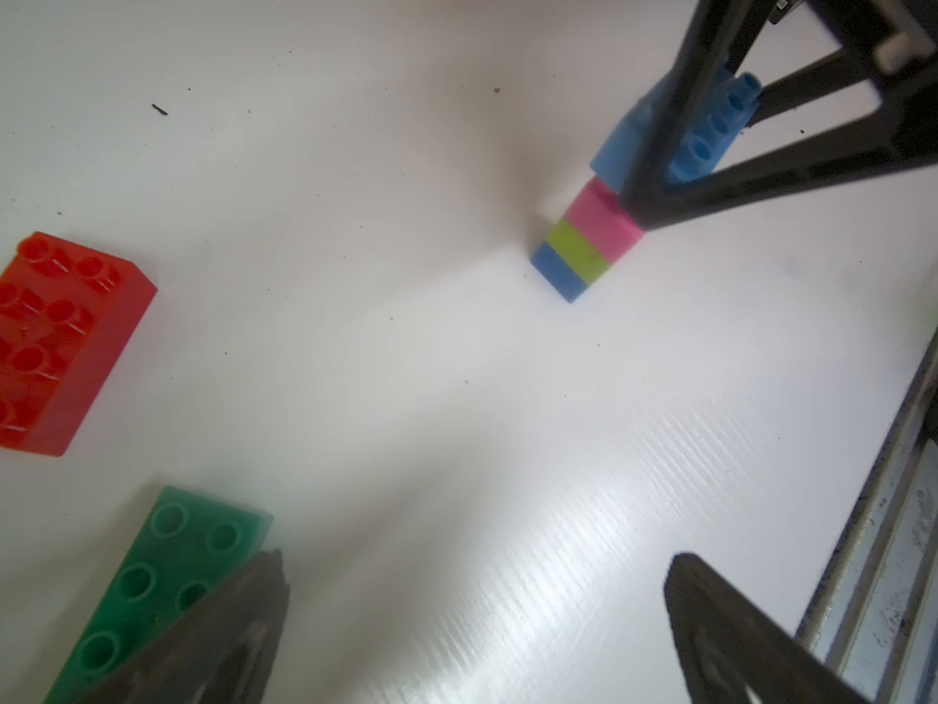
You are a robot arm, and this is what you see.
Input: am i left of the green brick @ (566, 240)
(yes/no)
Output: Yes
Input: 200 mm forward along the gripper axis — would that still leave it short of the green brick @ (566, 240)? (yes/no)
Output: No
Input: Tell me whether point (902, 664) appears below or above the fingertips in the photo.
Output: Below
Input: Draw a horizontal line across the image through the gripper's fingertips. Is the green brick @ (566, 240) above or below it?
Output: Above
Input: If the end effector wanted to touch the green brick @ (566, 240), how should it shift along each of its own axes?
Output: 42 mm to the right, 48 mm up and 122 mm forward
